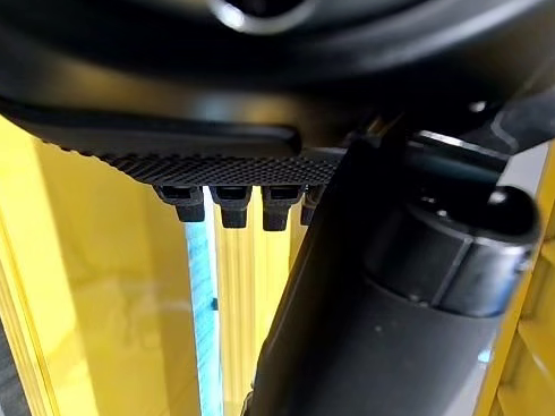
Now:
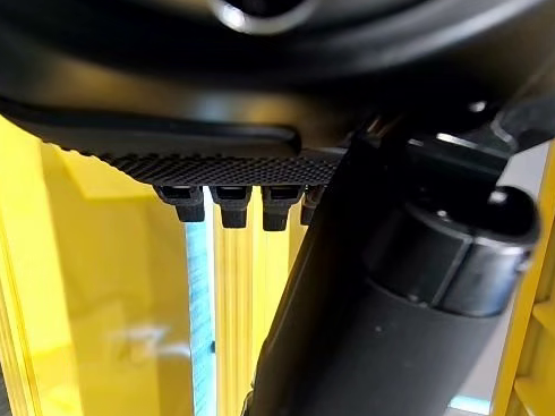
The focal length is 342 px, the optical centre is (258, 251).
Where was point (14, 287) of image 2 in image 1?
[6, 231]
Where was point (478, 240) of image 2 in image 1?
on the gripper
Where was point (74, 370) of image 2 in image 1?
[75, 319]
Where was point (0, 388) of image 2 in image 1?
[2, 340]
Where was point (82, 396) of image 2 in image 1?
[85, 345]
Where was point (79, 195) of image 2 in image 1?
hidden
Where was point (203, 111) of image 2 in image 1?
on the gripper
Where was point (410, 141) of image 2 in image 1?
on the gripper
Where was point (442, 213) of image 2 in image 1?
on the gripper
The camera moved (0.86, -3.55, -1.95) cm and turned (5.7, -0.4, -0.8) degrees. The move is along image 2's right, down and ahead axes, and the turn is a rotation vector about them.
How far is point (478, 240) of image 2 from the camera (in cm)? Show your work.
Match in image 1: it moves with the camera, so can't triangulate
Estimated depth ≈ 4.8 cm
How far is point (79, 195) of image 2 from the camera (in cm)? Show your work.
Match in image 1: hidden, so can't triangulate
Estimated depth ≈ 56.4 cm
